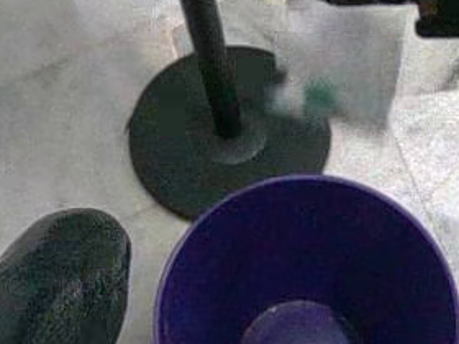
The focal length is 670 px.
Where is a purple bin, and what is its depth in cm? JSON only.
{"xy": [310, 330], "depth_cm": 84.1}
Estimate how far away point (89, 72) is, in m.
0.97
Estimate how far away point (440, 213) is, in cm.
90.6
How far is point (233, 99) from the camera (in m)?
0.85
